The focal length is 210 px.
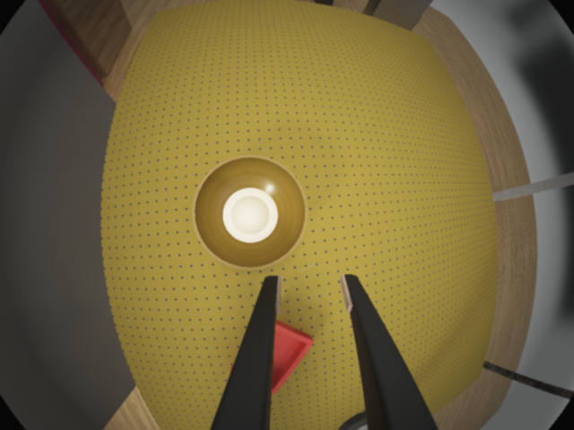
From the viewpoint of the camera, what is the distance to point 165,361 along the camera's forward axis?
201 millimetres

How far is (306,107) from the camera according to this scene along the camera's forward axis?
27.2 cm

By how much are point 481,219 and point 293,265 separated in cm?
41.7

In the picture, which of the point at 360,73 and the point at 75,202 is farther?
the point at 75,202

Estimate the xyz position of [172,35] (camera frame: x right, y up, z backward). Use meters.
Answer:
(-0.219, 0.344, -0.255)

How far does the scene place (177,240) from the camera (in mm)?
225

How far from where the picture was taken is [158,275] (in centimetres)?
21.6

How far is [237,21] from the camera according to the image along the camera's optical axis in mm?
278

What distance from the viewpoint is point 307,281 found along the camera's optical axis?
9.62 inches

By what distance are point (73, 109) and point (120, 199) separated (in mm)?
479

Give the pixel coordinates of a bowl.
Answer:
(249, 212)

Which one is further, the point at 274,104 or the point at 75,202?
the point at 75,202

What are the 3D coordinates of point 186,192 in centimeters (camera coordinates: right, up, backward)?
(-12.1, 2.8, -23.4)

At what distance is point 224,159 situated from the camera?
0.246m

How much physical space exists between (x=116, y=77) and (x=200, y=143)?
1.717 m

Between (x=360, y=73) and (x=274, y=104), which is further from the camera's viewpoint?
(x=360, y=73)

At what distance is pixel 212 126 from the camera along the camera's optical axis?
0.813 ft

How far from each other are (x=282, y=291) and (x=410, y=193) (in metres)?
0.235
